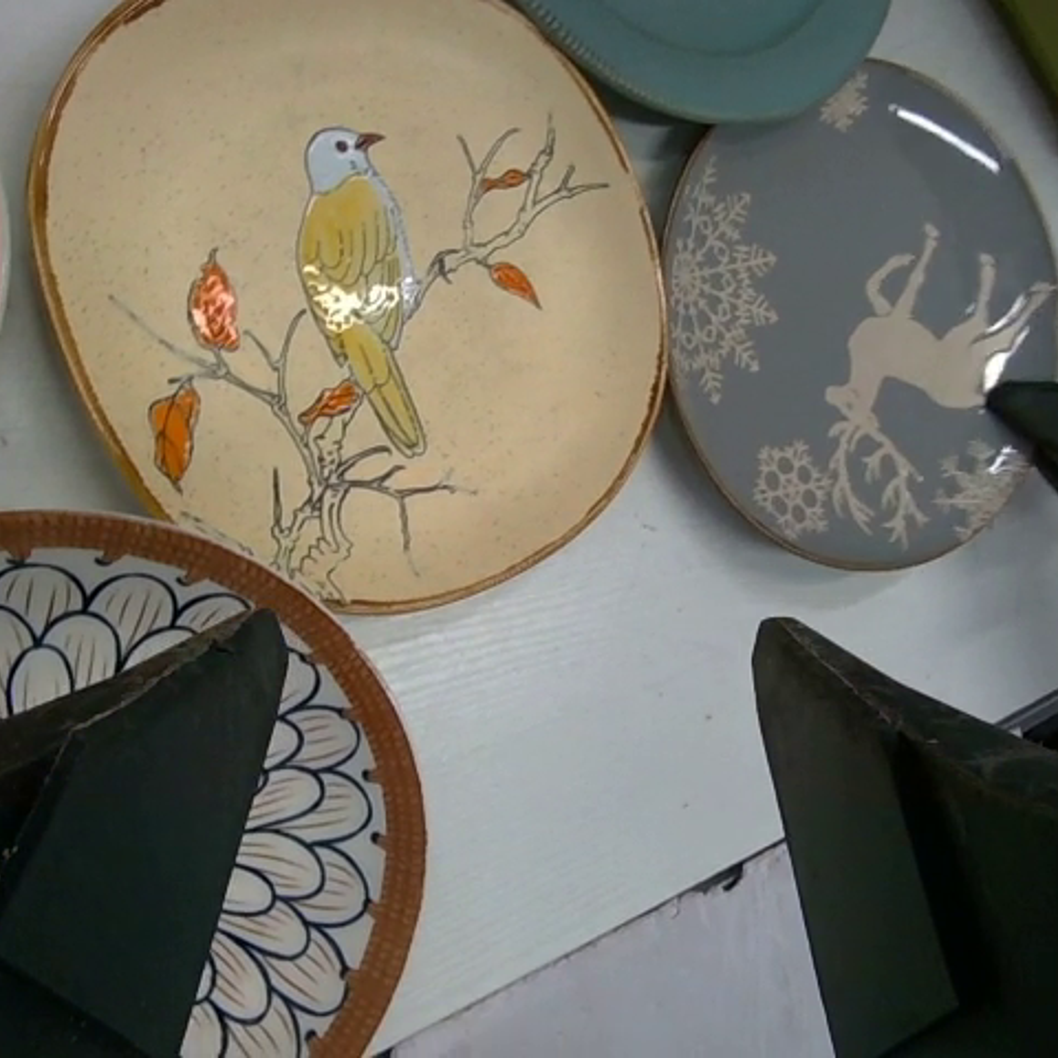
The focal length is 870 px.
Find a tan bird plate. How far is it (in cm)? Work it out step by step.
Location: (344, 241)
Opposite edges: (49, 305), (660, 305)
Apparent size = 660 − 49 = 611 px
Physical size ≈ 19.2 cm
Depth = focal length × physical size ÷ apparent size = 870 × 19.2 ÷ 611 = 27.3 cm
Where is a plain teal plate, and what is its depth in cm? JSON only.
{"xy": [702, 60], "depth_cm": 32.9}
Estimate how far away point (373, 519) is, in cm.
27.8
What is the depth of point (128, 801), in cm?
9.7
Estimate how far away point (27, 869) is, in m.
0.078
